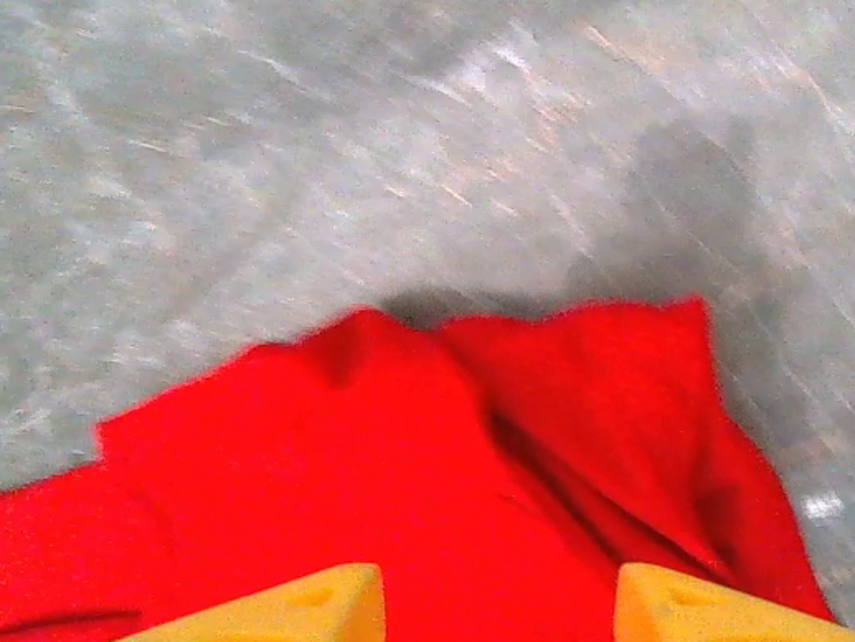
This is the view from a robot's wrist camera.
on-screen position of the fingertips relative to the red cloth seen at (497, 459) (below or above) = below
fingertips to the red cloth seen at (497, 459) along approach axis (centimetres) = 5.4
